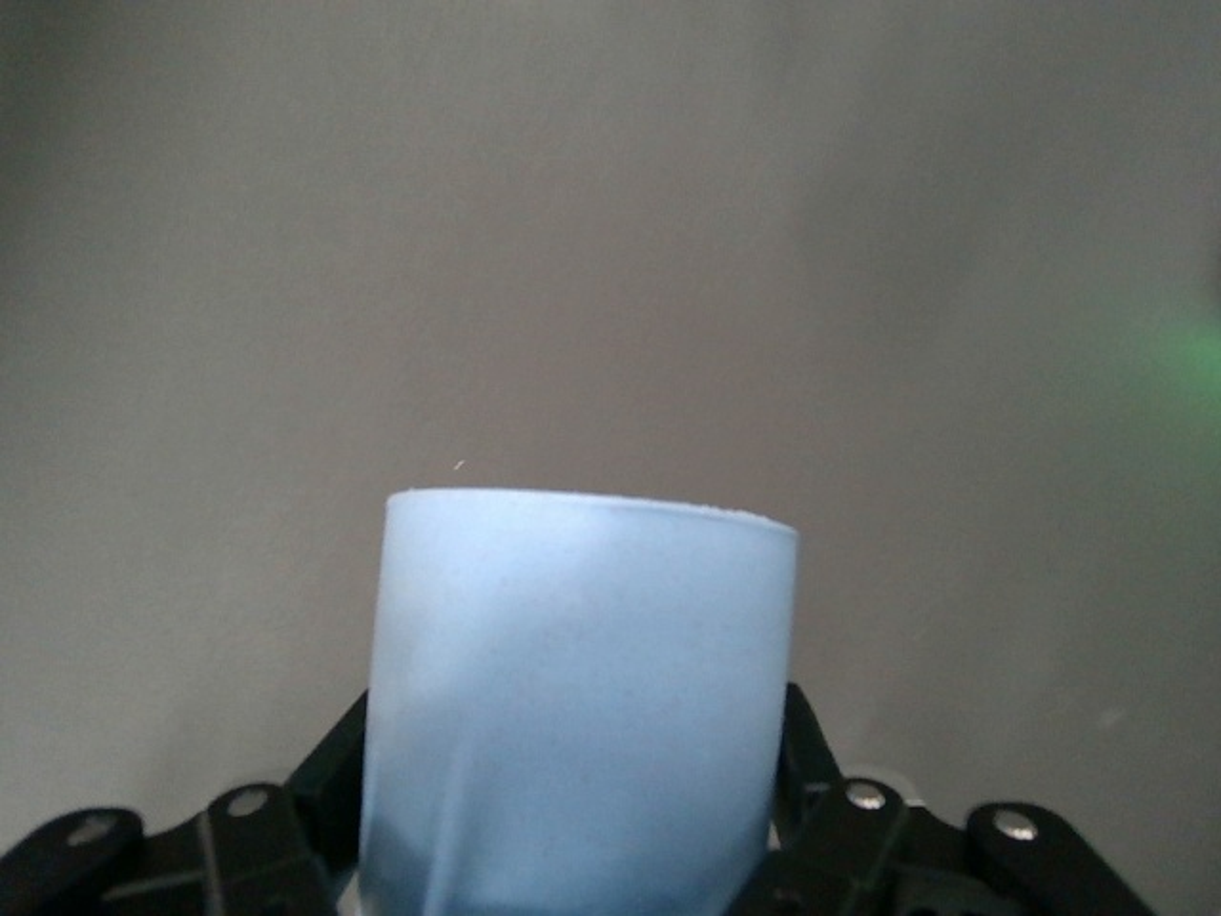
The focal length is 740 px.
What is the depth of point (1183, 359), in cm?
51.3
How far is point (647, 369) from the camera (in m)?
0.486
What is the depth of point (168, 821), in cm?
51.1
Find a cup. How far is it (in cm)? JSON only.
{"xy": [579, 678], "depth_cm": 10.4}
